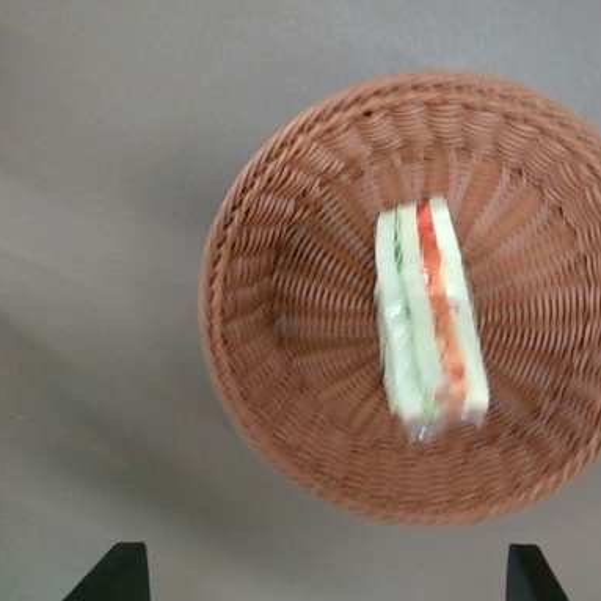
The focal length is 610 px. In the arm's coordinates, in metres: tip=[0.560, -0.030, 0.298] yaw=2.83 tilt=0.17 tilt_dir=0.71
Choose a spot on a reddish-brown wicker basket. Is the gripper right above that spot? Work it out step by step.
Reddish-brown wicker basket: pixel (553, 217)
Spot straight below the gripper: (383, 347)
Error right in the picture ≈ 0.107 m
Error up in the picture ≈ 0.064 m
Picture right, in the arm's axes = (cos(yaw), sin(yaw)) = (cos(2.83), sin(2.83)) = (-0.952, 0.307)
Picture up, in the arm's axes = (-sin(yaw), cos(yaw)) = (-0.307, -0.952)
Move = error right * picture right + error up * picture up = 0.107 * (-0.952, 0.307) + 0.064 * (-0.307, -0.952) = (-0.122, -0.028) m
Target = tip + move = (0.560, -0.030) + (-0.122, -0.028) = (0.438, -0.058) m
Length of the move = sqrt((-0.122)^2 + (-0.028)^2) = 0.125 m
Lined up (within 0.02 m)? 0.125 >= 0.02, so no
